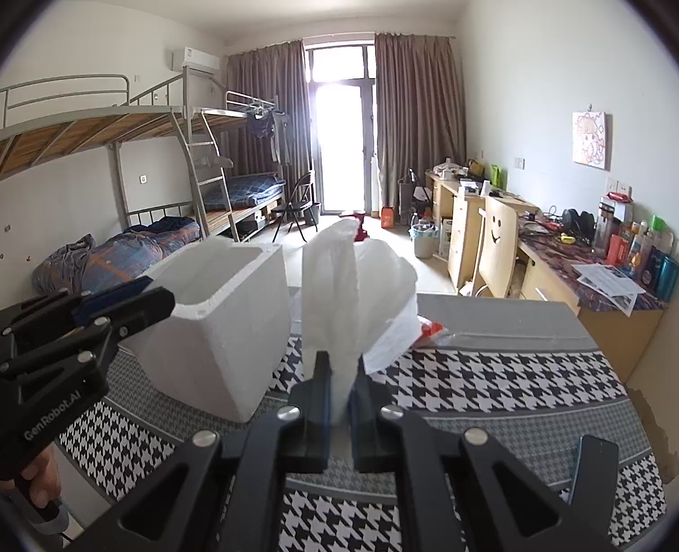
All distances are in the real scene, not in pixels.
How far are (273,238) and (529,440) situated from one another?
10.411 feet

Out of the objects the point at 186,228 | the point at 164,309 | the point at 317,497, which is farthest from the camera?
the point at 186,228

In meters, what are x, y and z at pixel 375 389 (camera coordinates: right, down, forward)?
(0.013, 0.039, 0.090)

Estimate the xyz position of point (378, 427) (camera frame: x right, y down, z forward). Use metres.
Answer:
(0.011, 0.044, 0.071)

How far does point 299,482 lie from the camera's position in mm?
217

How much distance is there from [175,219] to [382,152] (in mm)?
2691

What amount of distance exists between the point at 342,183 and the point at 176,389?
150.74 inches

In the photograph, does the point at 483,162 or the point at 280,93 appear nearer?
the point at 483,162

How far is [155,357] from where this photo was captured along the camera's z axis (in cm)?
26.0

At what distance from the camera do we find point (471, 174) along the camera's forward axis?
2513 millimetres

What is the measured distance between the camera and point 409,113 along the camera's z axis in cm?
307.7

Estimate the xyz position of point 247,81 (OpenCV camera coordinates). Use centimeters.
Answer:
(-133.1, -287.3, 311.8)

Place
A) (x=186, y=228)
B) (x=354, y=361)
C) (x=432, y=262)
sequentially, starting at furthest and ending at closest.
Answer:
1. (x=432, y=262)
2. (x=186, y=228)
3. (x=354, y=361)

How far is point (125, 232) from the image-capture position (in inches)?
73.56

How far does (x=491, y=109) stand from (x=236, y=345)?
118.66 inches

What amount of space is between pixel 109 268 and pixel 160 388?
1145mm

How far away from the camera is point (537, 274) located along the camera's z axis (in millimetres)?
744

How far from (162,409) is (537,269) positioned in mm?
1036

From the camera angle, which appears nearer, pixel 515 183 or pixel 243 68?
pixel 515 183

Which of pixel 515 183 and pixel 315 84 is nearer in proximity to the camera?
pixel 515 183

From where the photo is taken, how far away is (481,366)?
1.139ft

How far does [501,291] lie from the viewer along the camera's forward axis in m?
1.026

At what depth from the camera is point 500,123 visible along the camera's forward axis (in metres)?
1.944
